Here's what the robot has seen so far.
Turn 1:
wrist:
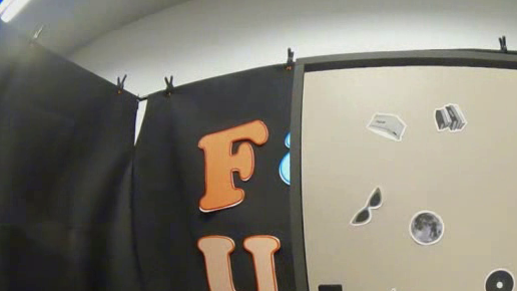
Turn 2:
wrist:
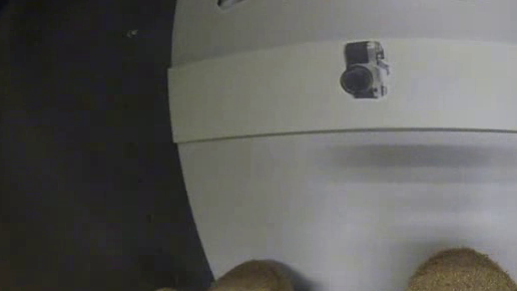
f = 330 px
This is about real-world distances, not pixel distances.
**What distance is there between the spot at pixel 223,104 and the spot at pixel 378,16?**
approx. 5.2 inches

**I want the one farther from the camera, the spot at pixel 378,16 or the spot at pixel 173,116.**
the spot at pixel 173,116

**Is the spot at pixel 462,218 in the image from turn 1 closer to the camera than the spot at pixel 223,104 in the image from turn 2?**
no

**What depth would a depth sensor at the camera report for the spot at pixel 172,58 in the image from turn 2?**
approx. 10.7 inches

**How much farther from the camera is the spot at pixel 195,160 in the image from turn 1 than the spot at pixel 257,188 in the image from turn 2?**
35.1 inches

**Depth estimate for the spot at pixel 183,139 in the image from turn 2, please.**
approx. 10.8 inches

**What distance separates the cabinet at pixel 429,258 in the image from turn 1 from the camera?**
approx. 12.9 inches

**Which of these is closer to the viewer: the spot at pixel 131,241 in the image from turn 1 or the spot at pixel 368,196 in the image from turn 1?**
the spot at pixel 368,196 in the image from turn 1

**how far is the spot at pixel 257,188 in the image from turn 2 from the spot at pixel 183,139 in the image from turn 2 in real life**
approx. 3.1 inches

